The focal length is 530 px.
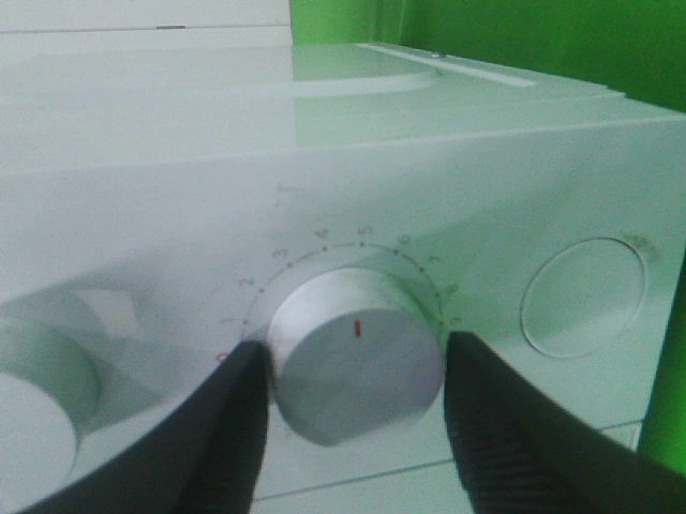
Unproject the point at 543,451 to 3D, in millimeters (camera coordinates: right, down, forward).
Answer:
(28, 30, 76)

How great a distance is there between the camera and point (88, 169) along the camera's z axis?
0.101m

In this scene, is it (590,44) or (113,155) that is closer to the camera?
(113,155)

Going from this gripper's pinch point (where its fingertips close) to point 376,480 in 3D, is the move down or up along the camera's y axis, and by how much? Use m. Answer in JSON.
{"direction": "down", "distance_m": 0.034}

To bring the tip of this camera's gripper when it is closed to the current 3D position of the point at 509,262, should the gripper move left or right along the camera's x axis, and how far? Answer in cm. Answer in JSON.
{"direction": "right", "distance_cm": 3.9}

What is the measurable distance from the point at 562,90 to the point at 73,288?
0.142 metres

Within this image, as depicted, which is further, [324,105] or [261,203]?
[324,105]

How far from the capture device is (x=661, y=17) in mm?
157

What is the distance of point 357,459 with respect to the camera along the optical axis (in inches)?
5.57

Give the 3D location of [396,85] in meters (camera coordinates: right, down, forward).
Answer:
(0.017, -0.050, 0.177)

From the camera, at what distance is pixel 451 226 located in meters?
0.120

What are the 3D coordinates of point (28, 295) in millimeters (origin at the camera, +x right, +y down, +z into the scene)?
(-62, 11, 107)

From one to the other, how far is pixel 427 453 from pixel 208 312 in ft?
0.175

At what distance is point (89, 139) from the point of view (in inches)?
4.60

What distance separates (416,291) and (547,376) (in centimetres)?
4.8

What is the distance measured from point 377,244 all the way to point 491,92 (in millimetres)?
74

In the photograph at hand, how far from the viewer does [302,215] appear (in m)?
0.112

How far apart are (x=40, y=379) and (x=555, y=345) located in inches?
4.61

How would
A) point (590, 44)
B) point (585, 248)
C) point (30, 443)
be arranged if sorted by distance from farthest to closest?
point (590, 44) → point (585, 248) → point (30, 443)

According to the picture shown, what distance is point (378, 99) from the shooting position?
155 mm

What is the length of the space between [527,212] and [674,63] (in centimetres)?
7.5

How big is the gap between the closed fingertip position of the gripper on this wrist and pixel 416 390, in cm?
1.6

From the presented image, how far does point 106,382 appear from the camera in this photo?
0.117 metres

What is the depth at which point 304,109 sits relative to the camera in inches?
5.57

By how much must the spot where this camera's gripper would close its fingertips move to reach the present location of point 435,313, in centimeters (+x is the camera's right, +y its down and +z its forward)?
(2.2, -1.3, 0.8)

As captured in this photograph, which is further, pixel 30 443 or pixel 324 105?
pixel 324 105

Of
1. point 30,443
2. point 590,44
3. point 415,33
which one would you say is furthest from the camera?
point 415,33
